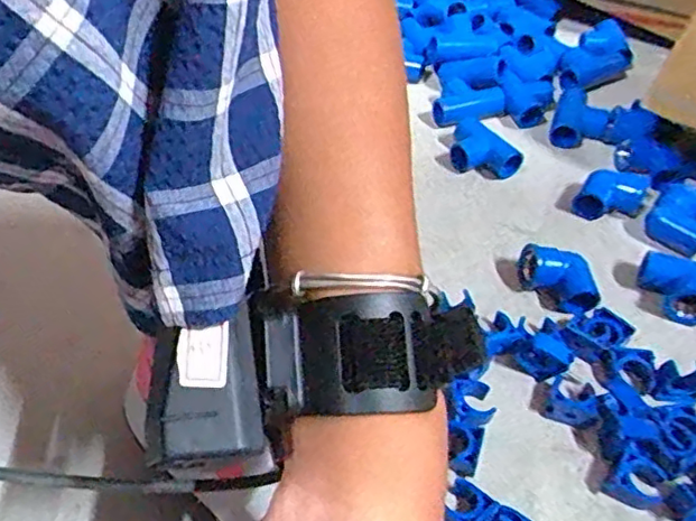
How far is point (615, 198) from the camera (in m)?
0.526
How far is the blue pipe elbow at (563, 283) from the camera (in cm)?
48.1
